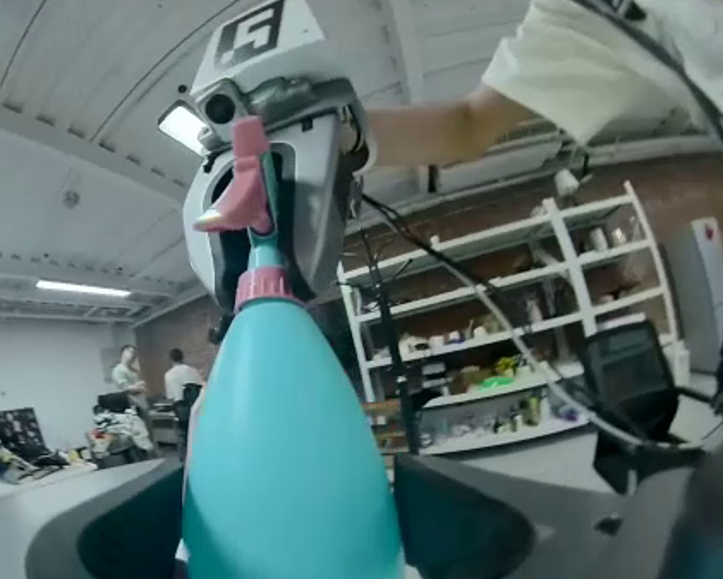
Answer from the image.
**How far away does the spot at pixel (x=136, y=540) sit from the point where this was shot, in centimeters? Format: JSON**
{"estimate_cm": 3.8}

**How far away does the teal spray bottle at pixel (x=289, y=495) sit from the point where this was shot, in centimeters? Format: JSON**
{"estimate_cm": 6.9}

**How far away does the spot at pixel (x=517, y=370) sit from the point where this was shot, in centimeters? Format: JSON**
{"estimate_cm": 235.0}

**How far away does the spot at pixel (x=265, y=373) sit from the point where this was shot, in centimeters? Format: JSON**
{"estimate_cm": 9.1}

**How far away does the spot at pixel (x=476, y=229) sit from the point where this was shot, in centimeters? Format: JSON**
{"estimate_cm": 302.0}

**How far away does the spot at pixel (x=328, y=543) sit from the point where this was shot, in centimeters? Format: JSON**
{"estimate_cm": 6.4}

